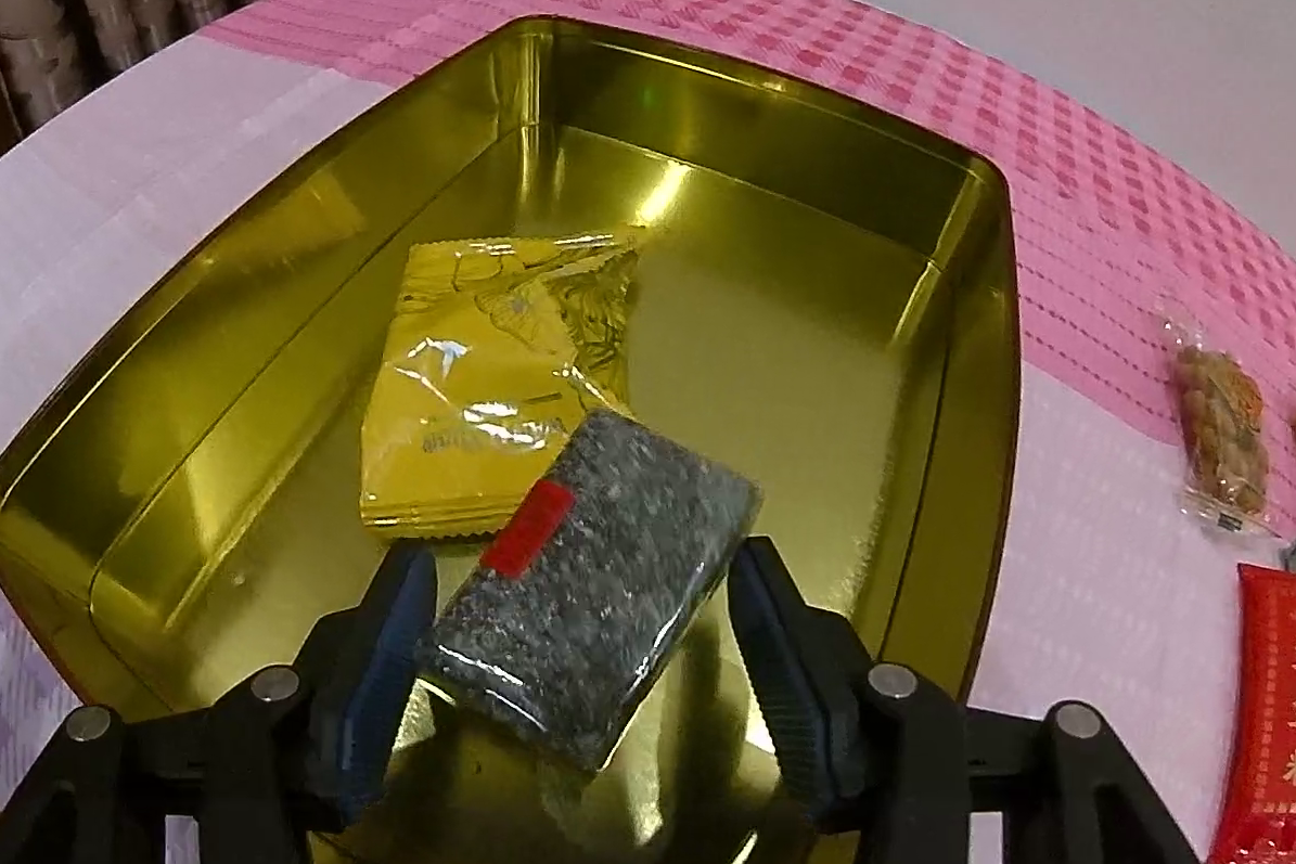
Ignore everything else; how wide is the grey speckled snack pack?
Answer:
1.3 inches
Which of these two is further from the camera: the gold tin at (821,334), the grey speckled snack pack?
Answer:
the gold tin
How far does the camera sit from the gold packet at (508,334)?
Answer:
6.2 inches
